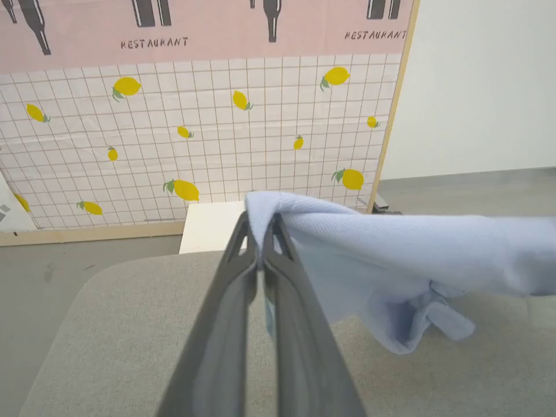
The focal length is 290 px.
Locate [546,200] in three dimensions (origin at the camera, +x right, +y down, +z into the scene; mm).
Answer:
(1179, -37, 1309)

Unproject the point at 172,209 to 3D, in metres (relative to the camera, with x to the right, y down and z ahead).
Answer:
(-0.383, 0.001, 0.990)

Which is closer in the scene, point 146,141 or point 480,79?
point 146,141

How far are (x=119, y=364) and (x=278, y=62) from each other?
757 mm

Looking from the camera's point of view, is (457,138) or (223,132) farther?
(457,138)

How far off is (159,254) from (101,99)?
545 millimetres

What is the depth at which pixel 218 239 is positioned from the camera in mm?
850

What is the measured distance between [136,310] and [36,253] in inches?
35.16

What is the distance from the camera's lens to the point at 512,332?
39.9 centimetres

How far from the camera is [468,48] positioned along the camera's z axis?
0.993m

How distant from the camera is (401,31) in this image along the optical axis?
0.765m

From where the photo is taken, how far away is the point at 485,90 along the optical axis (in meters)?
1.100

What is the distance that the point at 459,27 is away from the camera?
94.4cm

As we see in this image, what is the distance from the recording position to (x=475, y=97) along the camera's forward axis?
1.113 metres

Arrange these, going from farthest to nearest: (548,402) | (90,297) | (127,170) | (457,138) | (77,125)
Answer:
(457,138)
(127,170)
(77,125)
(90,297)
(548,402)

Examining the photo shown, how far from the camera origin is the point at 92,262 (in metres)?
0.949

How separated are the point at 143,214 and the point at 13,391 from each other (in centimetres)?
59.5

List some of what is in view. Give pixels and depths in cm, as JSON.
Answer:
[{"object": "lemon panel", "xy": [227, 144], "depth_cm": 87.6}]
